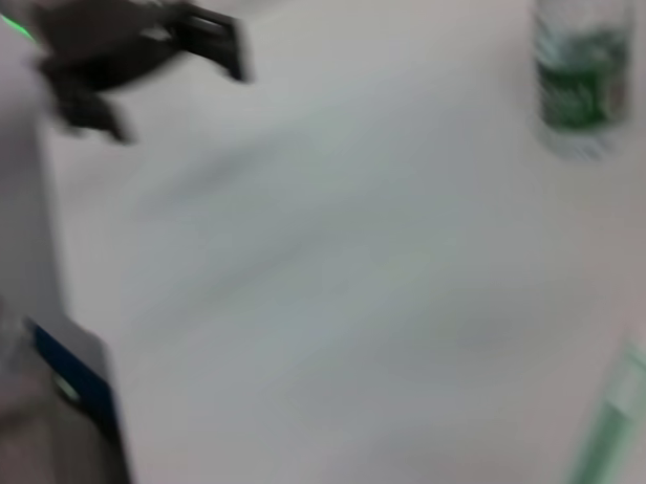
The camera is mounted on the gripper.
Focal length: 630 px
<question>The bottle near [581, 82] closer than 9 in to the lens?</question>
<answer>No.</answer>
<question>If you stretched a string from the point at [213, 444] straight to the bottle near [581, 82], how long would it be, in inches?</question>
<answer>Approximately 12.6 in.</answer>
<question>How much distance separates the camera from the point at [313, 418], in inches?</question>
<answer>Approximately 14.4 in.</answer>
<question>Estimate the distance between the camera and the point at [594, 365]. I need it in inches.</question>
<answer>Approximately 13.3 in.</answer>
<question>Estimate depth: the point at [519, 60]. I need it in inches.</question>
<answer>Approximately 20.4 in.</answer>
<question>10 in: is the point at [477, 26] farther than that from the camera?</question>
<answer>Yes.</answer>
